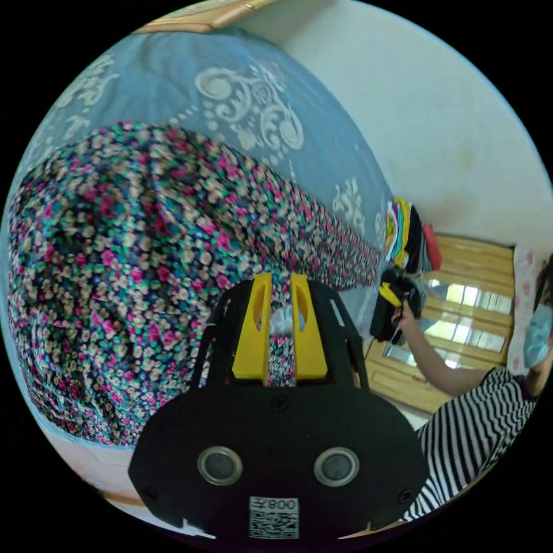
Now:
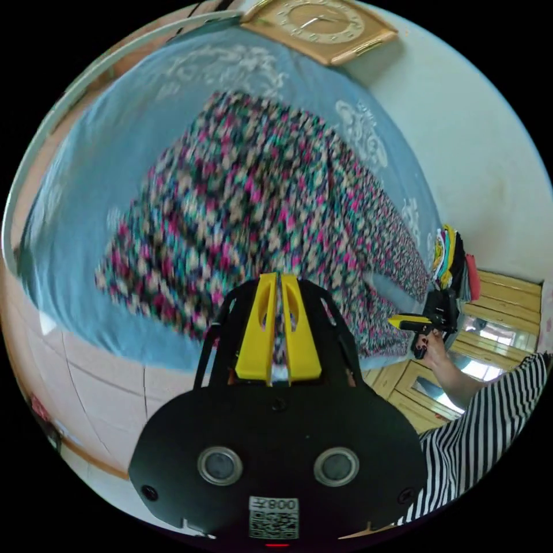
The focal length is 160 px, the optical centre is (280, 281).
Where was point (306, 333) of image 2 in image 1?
moved
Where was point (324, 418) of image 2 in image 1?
on the gripper
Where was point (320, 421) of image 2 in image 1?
on the gripper
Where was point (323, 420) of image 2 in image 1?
on the gripper
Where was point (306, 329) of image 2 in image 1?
moved
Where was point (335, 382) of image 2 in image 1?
on the gripper
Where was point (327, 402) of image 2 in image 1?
on the gripper
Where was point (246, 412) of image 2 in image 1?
on the gripper
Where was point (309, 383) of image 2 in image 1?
on the gripper
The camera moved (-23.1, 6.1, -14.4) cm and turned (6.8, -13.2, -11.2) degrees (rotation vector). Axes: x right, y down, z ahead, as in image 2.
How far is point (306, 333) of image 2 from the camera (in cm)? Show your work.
In image 1: it moved, so can't triangulate
Depth ≈ 7.9 cm
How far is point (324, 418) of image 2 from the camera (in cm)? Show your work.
In image 1: it moves with the camera, so can't triangulate
Depth ≈ 4.2 cm
